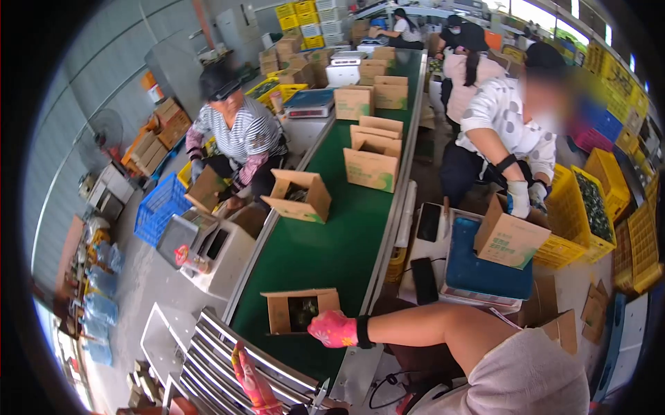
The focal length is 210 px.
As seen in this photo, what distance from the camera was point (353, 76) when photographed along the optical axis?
215.0cm

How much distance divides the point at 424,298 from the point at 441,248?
20.8 centimetres

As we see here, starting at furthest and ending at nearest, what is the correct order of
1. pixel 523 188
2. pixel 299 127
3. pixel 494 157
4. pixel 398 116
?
pixel 299 127, pixel 398 116, pixel 494 157, pixel 523 188

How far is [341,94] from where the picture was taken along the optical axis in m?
1.01

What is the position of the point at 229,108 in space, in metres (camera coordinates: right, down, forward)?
(-0.511, -0.458, 0.714)

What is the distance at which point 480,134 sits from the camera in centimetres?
49.5

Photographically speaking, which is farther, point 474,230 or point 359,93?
point 359,93

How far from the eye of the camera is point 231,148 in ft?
3.11

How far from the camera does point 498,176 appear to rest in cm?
48.9

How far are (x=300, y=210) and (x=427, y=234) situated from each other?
83.4cm

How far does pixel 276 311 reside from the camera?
487 mm

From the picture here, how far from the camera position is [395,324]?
1.078ft

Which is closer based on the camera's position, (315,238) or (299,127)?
(315,238)

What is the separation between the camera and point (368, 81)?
1382 millimetres

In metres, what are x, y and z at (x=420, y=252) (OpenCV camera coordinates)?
(0.266, 0.136, 0.759)

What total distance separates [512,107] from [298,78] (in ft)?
6.88

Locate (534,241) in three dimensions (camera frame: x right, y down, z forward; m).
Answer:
(0.557, 0.076, 0.457)

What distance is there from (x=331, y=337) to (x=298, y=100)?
5.030ft

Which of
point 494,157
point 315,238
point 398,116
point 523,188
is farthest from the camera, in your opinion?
point 398,116

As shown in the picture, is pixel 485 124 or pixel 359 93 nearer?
pixel 485 124

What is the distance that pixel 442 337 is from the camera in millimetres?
277

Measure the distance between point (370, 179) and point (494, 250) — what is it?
50.2cm

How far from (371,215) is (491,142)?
0.58 metres
